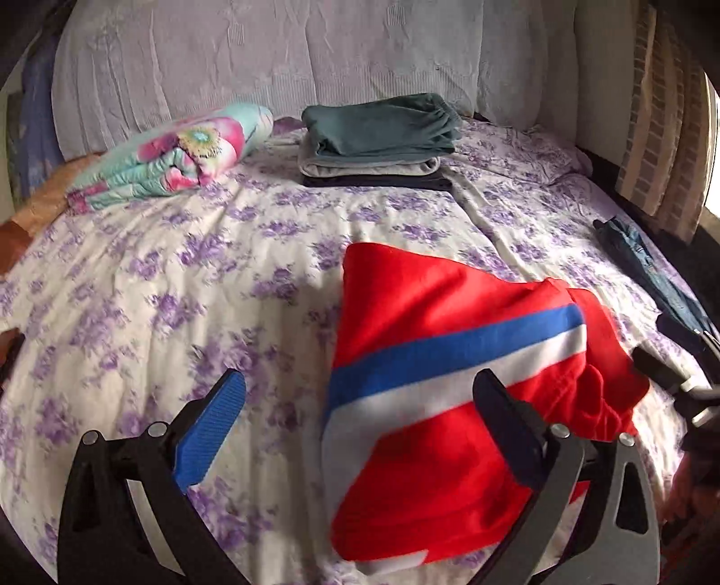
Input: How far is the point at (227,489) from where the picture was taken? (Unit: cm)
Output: 10.6
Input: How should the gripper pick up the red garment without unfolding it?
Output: Pinch through all of its folded layers at once and lift it slowly, keeping it level.
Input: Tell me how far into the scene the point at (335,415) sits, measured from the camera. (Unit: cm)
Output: 12.3
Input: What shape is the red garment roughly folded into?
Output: It is folded into a rough rectangle.
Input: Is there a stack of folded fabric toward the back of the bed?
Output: Yes, a stack of folded fabric sits toward the back of the bed.
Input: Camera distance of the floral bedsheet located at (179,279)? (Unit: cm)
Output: 22.5
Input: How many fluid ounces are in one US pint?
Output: 16 US fluid ounces
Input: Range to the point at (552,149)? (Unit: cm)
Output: 57.3
